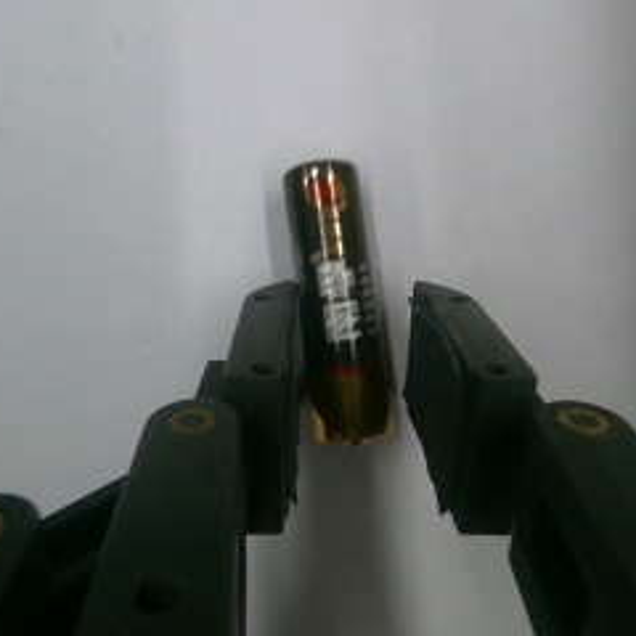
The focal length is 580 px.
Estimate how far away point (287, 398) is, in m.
0.076
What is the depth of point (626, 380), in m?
0.111
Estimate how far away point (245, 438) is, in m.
0.072
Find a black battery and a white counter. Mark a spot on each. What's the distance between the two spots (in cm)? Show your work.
Black battery: pixel (340, 303), depth ≈ 8.9 cm
White counter: pixel (17, 200), depth ≈ 11.6 cm
Offset in the image plane ≈ 6.7 cm
Depth offset = 11.6 − 8.9 = 2.7 cm
Straight-line distance = √(offset in the image plane² + depth offset²) = √(6.7² + 2.7²) = 7.2 cm
